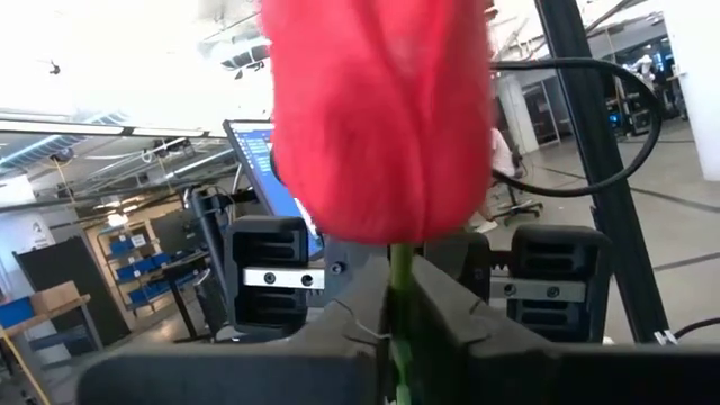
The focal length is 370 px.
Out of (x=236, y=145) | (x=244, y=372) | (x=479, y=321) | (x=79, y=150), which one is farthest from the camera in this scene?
(x=79, y=150)

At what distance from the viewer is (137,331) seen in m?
5.047

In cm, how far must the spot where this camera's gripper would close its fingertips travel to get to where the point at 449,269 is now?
5.0

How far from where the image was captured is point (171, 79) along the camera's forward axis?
398.0 centimetres

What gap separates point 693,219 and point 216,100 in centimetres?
505.7

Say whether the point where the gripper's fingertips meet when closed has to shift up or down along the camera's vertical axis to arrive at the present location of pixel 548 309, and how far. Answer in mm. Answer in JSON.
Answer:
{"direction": "down", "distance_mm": 33}

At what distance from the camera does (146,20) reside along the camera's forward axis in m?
3.286

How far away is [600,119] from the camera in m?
0.448

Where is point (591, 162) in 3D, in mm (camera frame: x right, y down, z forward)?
(293, -56, 464)

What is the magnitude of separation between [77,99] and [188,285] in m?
2.463

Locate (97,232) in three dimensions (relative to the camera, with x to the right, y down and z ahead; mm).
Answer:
(-3747, 371, 5077)

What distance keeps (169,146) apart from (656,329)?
584.2 centimetres

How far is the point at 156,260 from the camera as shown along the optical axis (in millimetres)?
5278

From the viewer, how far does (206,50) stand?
3.930 metres

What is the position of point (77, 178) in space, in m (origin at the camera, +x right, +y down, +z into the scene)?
(-4.034, -0.389, 5.075)

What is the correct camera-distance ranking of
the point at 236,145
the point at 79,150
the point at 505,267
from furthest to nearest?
the point at 79,150 → the point at 236,145 → the point at 505,267

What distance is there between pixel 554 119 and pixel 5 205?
736.8 centimetres

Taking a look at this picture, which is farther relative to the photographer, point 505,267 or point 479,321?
point 505,267

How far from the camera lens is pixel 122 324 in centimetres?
466.6

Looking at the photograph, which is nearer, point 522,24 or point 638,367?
point 638,367

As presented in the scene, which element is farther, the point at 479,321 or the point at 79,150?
the point at 79,150

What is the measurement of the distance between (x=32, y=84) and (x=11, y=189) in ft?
7.587

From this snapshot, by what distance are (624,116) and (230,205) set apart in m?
6.144

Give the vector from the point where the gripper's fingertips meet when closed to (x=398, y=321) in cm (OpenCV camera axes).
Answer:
(-0.1, 1.1, -1.4)

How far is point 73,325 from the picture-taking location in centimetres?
368.7

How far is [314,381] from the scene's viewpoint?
1.38 inches

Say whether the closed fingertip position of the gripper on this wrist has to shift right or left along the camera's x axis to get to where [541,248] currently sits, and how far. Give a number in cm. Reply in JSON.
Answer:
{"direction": "right", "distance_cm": 7.8}
